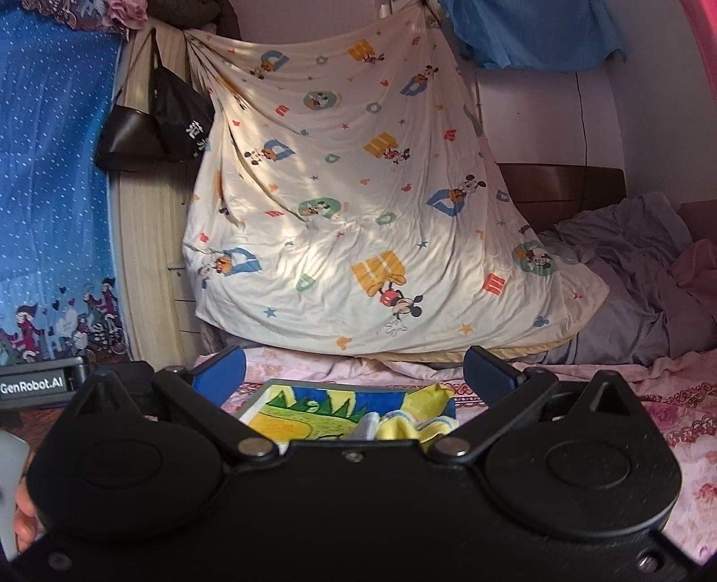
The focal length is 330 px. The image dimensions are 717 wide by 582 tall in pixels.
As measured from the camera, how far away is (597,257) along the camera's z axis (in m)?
0.896

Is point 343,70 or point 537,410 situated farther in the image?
point 343,70

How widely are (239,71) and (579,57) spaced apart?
5.228 feet

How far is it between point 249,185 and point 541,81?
1403 millimetres

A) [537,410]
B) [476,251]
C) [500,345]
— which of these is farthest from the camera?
[476,251]

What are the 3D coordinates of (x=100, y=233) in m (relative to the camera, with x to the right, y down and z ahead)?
(-0.953, -0.131, 0.906)

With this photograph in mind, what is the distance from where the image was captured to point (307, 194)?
1117 mm

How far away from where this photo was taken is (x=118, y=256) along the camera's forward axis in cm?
100.5

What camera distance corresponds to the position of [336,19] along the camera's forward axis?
1.438m

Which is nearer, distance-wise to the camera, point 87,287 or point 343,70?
point 87,287

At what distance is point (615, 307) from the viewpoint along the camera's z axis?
2.223 feet

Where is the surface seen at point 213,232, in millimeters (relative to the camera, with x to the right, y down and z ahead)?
(-490, -122, 975)

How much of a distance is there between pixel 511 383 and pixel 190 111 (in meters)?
1.440

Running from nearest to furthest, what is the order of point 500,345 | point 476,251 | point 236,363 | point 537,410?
point 537,410
point 236,363
point 500,345
point 476,251

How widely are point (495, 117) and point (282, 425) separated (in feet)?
4.803

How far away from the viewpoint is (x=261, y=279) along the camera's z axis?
0.843 metres

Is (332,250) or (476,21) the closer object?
(332,250)

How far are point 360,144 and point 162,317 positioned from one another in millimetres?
1074

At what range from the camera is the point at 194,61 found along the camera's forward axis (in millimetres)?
1232

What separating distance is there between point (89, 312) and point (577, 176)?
203.3cm

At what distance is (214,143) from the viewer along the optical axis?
110.9 centimetres

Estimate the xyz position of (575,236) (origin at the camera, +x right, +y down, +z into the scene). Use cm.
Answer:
(75.9, -12.8, 106.3)

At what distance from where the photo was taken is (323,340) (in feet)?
2.414
